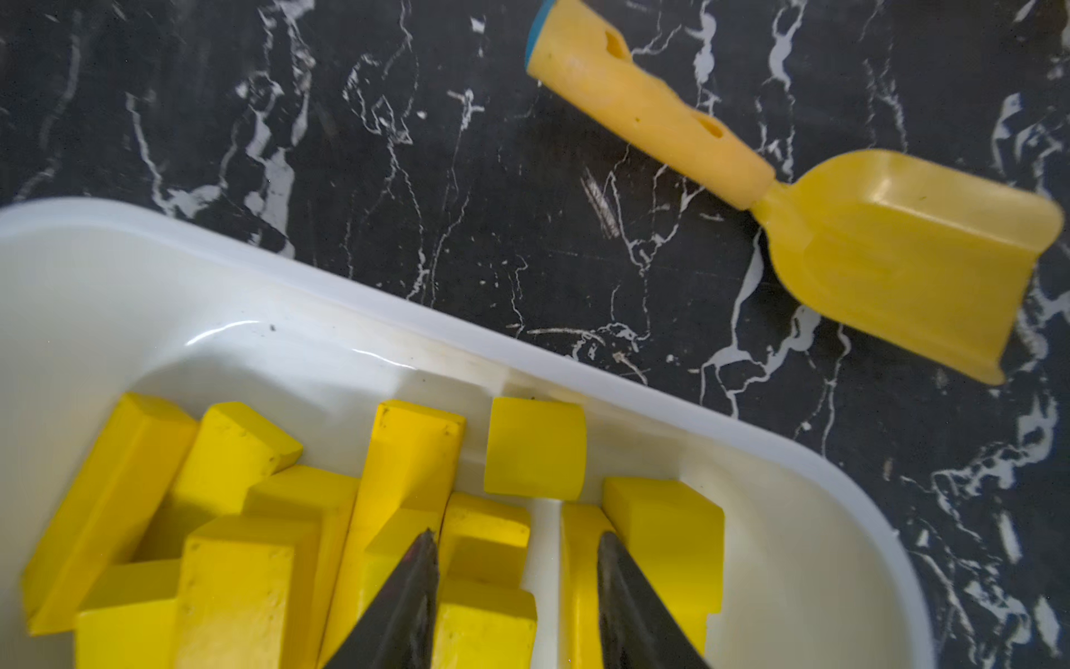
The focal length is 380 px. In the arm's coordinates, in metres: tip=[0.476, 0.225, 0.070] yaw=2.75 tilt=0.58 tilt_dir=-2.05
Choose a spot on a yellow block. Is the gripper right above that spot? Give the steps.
Yellow block: at (536, 442)
Going straight down, the gripper lands at: (515, 507)
Offset right in the image ≈ 0.006 m
Offset up in the image ≈ 0.023 m
Image right, in the arm's axes = (cos(yaw), sin(yaw)) = (cos(2.75), sin(2.75)) = (-0.924, 0.382)
Image up, in the arm's axes = (-sin(yaw), cos(yaw)) = (-0.382, -0.924)
Move = offset right · image right + offset up · image up = 0.006 · (-0.924, 0.382) + 0.023 · (-0.382, -0.924) = (-0.014, -0.019) m
New position = tip + move = (0.476, 0.225) + (-0.014, -0.019) = (0.462, 0.206) m
Distance to move = √((-0.014)² + (-0.019)²) = 0.024 m
Lined up (within 0.02 m)? 0.024 ≥ 0.02, so no
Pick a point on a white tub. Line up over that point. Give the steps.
White tub: at (139, 303)
Going straight down, the gripper lands at: (515, 507)
Offset right in the image ≈ -0.103 m
Offset up in the image ≈ 0.059 m
Image right, in the arm's axes = (cos(yaw), sin(yaw)) = (cos(2.75), sin(2.75)) = (-0.924, 0.382)
Image up, in the arm's axes = (-sin(yaw), cos(yaw)) = (-0.382, -0.924)
Move = offset right · image right + offset up · image up = -0.103 · (-0.924, 0.382) + 0.059 · (-0.382, -0.924) = (0.073, -0.094) m
New position = tip + move = (0.476, 0.225) + (0.073, -0.094) = (0.549, 0.131) m
Distance to move = √(0.073² + (-0.094)²) = 0.119 m
Lined up before moving (within 0.02 m)? 0.119 ≥ 0.02, so no
